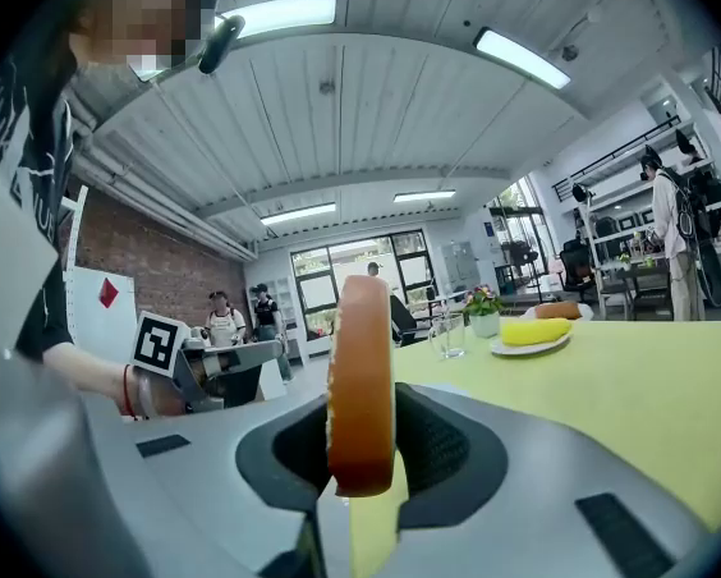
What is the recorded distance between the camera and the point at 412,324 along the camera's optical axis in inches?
77.63

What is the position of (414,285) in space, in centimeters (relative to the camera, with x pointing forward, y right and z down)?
(453.1, 131.4, -7.7)

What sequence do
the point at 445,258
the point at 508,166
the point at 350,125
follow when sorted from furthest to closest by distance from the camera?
the point at 445,258 > the point at 508,166 > the point at 350,125

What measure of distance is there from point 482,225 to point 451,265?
158.2 centimetres

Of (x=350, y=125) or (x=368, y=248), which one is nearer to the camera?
(x=350, y=125)

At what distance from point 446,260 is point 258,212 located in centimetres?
411.5

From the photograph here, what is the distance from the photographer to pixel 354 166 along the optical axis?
8.426 ft

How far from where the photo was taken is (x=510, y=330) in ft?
1.221

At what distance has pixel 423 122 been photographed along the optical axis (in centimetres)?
183.5

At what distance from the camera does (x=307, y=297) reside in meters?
4.482

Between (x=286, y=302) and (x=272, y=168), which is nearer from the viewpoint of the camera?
(x=272, y=168)

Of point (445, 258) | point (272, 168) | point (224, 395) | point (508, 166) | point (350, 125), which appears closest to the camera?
point (224, 395)

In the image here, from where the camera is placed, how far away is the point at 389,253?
464.2cm

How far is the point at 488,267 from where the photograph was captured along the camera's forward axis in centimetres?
435.3

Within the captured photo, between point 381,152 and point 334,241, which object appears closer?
point 381,152

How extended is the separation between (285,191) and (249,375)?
117.17 inches

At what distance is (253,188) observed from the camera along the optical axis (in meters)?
2.485

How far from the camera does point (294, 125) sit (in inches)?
65.00

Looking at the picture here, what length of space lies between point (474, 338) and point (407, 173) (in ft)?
10.007

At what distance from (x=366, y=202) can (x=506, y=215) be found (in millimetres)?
4012

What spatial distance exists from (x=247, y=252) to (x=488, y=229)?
594.6cm

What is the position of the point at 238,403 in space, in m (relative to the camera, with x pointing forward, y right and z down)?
(0.236, -0.183, 0.169)

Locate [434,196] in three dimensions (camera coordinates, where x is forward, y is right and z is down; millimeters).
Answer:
(3116, 1307, -1675)
